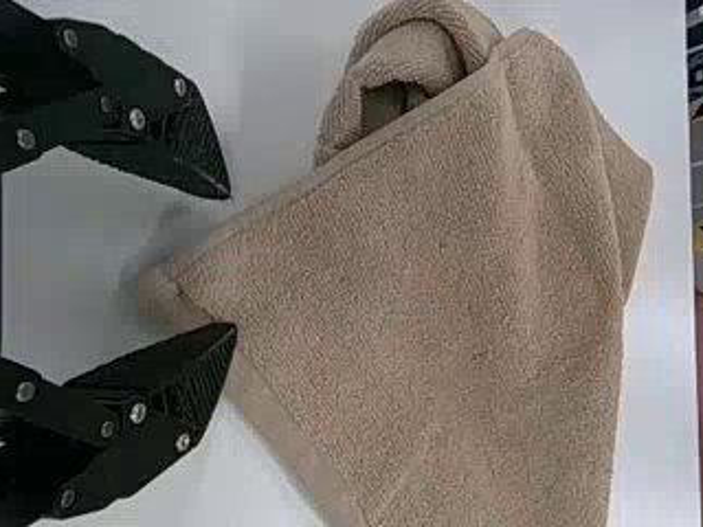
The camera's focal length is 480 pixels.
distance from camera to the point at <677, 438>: 16.0 in.
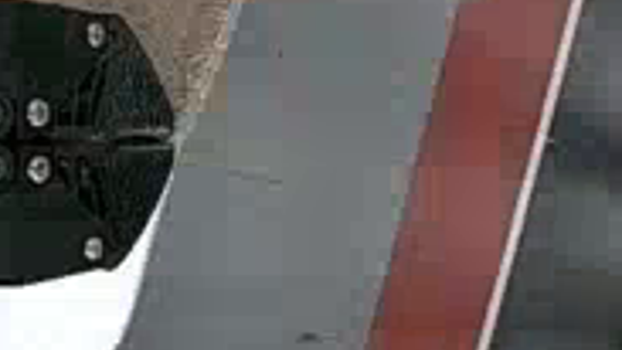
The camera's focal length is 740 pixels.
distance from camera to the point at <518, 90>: 104.7 in.
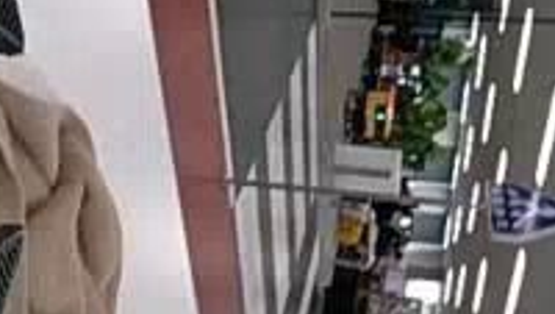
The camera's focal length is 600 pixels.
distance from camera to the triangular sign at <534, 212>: 129.7 in.
